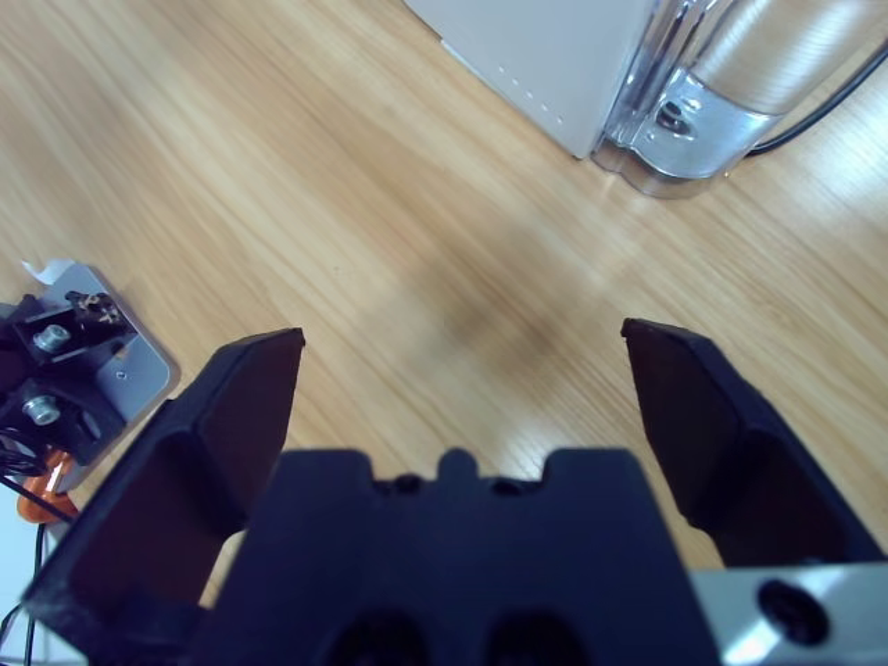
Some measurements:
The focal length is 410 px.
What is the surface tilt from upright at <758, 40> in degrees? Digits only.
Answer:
4
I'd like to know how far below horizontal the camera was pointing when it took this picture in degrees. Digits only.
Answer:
79
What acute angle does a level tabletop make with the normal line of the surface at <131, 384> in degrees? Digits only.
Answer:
89
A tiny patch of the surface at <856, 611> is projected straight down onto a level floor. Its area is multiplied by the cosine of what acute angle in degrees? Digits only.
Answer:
47
